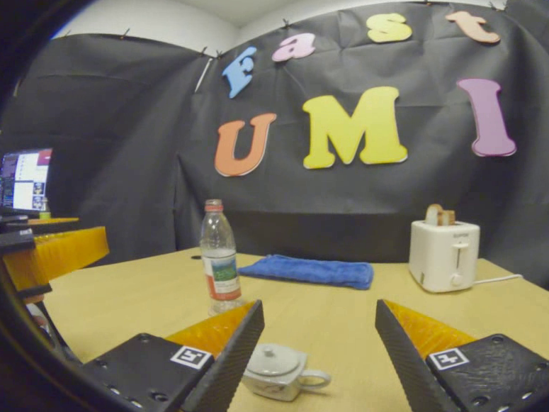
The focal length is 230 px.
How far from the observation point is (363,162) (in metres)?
0.75

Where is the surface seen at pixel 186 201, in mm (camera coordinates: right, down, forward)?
(-517, -40, 1299)

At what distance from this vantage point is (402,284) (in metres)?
0.48

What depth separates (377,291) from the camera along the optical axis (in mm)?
460

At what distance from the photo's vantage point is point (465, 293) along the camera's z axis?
341 mm

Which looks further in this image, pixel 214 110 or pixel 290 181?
pixel 214 110

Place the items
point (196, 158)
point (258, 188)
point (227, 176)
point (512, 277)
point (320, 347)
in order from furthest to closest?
point (196, 158)
point (227, 176)
point (258, 188)
point (512, 277)
point (320, 347)

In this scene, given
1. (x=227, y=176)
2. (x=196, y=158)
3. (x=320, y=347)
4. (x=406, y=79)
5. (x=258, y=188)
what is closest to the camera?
(x=320, y=347)

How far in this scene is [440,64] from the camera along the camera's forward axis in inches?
21.42

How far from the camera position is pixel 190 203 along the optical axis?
1295 mm

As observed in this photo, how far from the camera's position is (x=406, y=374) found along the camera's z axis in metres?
0.06

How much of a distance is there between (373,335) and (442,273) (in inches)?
9.62

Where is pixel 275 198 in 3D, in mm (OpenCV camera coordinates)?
(3, -38, 960)

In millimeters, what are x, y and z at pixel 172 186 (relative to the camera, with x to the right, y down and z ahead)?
(-627, -138, 1325)

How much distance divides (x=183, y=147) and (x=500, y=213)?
62.91 inches

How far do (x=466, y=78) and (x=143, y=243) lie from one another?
5.585ft

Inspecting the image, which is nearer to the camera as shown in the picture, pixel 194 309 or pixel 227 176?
pixel 194 309

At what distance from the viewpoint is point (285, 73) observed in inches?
39.29

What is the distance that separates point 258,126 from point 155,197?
74.2 centimetres

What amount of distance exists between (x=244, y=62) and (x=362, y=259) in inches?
55.42

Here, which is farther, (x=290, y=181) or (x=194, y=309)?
(x=290, y=181)

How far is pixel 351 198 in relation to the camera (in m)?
0.77

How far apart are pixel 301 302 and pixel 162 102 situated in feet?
4.91
